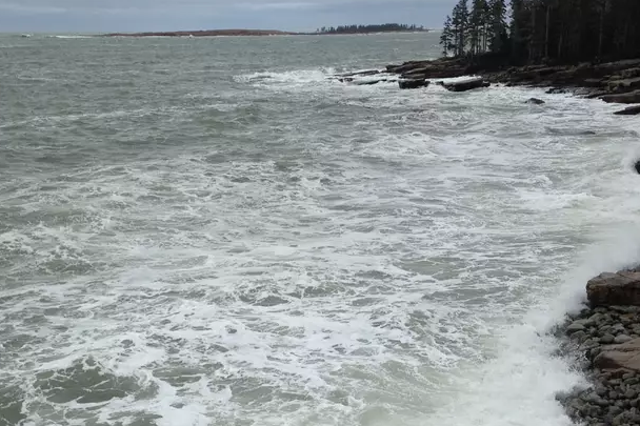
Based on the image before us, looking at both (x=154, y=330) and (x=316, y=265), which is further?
(x=316, y=265)

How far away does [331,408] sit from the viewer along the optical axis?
9277mm

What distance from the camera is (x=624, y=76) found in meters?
54.0

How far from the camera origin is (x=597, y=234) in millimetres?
16225

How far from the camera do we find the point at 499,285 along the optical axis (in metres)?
13.4

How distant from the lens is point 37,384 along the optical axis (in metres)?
10.2

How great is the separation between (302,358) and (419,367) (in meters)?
1.85

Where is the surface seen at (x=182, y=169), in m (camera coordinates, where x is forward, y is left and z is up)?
(25.29, 5.15, 1.63)

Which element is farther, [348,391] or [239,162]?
[239,162]

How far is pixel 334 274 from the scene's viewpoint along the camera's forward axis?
46.9ft

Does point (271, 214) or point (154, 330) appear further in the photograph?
point (271, 214)

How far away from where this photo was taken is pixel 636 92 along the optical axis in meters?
46.0

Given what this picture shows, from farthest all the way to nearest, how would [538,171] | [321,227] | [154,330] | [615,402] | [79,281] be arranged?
[538,171], [321,227], [79,281], [154,330], [615,402]

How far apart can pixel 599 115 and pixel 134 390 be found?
36.4 metres

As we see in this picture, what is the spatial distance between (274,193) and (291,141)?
10.7 meters

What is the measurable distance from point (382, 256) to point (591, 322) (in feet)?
16.7

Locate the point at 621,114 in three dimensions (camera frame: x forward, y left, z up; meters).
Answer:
(39.48, -17.92, 5.88)

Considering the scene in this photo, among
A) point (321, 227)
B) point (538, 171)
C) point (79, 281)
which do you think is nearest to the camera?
point (79, 281)

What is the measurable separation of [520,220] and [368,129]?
764 inches

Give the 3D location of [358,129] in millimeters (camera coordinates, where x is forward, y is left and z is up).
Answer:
(36365, -2092, 4523)

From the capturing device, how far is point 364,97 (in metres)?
55.6

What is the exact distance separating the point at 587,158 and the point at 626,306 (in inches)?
616

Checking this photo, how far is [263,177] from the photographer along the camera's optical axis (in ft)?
79.2
